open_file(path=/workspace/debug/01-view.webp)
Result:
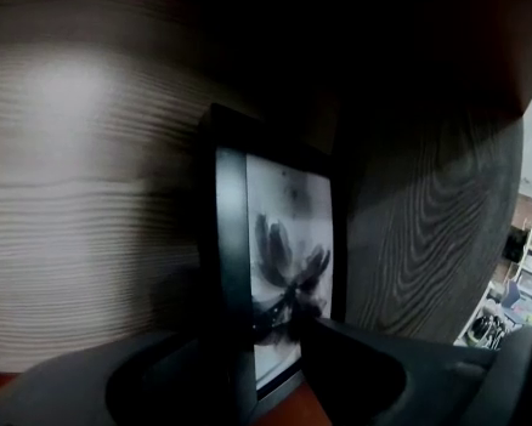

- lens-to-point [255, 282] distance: 7.8 centimetres
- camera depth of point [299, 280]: 9.8 centimetres
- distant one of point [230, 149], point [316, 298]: point [316, 298]
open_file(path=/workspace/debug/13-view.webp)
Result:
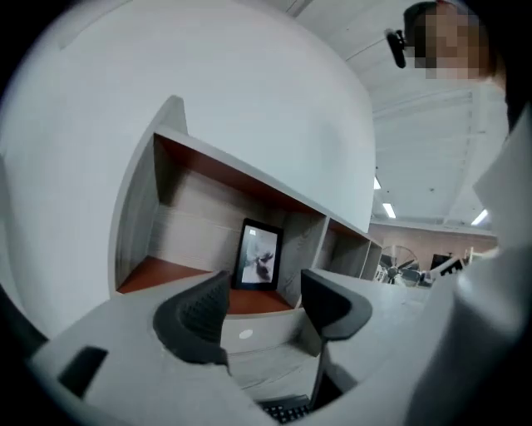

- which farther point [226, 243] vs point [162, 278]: point [226, 243]
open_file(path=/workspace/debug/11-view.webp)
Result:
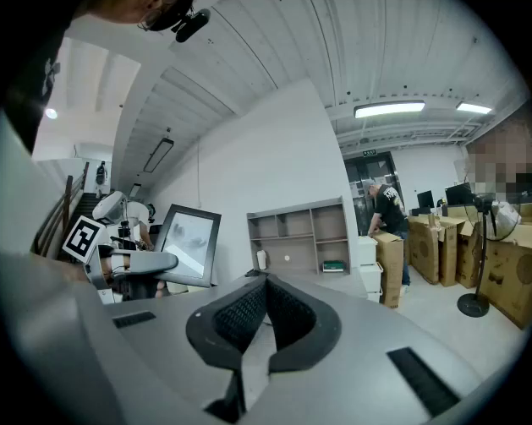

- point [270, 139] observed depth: 130.9 centimetres
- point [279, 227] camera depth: 114.3 centimetres
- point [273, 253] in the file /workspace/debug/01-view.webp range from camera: 8.8 centimetres
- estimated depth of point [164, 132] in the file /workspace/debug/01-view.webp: 7.4 centimetres
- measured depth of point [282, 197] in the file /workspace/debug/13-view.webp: 20.8 centimetres
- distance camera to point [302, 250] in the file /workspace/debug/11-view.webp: 112.1 centimetres
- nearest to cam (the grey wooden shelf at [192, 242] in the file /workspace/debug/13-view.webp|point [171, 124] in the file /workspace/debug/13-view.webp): point [171, 124] in the file /workspace/debug/13-view.webp
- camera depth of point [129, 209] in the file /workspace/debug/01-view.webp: 6.9 centimetres
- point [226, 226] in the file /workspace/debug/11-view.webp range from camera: 157.2 centimetres
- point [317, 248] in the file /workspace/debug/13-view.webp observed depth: 22.9 centimetres
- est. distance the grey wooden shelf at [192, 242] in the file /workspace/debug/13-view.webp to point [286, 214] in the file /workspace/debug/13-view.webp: 24.3 centimetres
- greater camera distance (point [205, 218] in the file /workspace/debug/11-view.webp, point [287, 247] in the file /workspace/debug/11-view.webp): point [287, 247] in the file /workspace/debug/11-view.webp
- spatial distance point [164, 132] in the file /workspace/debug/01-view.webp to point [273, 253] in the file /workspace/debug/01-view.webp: 7.6 centimetres
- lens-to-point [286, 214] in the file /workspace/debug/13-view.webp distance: 34.3 centimetres
